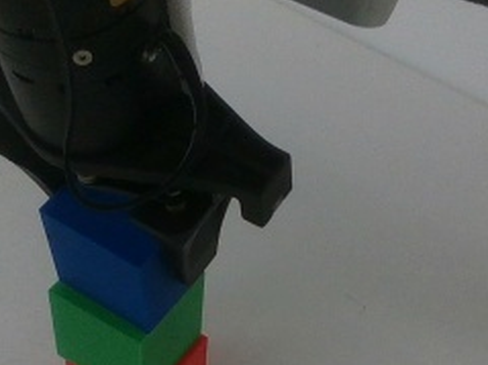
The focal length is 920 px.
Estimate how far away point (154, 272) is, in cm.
36.2
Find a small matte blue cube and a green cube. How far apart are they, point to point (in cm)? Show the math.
Small matte blue cube: at (111, 264), depth ~ 36.2 cm
Green cube: at (125, 355), depth ~ 41.1 cm
Difference across the image ~ 3.8 cm
Depth difference = 41.1 - 36.2 = 4.9 cm
Straight-line distance = sqrt(difference across the image**2 + depth difference**2) = sqrt(3.8**2 + 4.9**2) = 6.2 cm
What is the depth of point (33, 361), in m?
0.51
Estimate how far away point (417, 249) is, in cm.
56.9
